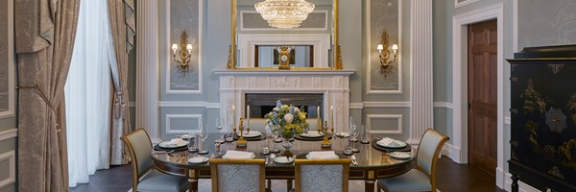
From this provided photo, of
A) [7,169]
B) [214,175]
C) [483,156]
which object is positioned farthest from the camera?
[483,156]

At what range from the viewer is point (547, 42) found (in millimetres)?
3738

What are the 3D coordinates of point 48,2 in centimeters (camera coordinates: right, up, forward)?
(-203, 79, 346)

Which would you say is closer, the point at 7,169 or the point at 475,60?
the point at 7,169

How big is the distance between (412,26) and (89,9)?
175 inches

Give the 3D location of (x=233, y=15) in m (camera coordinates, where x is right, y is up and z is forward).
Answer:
(-0.80, 1.18, 6.02)

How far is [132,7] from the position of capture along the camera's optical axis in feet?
18.4

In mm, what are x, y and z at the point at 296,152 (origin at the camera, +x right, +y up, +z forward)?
(65, -448, 3258)

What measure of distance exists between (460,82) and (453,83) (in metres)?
0.17

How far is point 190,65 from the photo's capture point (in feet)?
20.6

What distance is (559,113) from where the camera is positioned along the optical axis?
2.89 metres

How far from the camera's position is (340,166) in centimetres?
260

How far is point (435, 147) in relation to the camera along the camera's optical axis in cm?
328

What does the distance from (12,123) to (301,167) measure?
8.00 feet

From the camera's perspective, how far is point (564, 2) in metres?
3.56

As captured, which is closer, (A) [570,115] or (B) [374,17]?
(A) [570,115]

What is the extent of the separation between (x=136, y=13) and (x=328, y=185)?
15.4 ft

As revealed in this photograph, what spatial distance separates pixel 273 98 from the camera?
607 cm

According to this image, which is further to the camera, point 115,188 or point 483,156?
point 483,156

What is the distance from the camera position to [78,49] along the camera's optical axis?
15.3 feet

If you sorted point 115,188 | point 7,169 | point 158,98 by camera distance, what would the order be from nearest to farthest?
point 7,169 < point 115,188 < point 158,98

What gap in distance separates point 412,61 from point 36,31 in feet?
15.9

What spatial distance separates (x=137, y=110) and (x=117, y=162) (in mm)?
1018
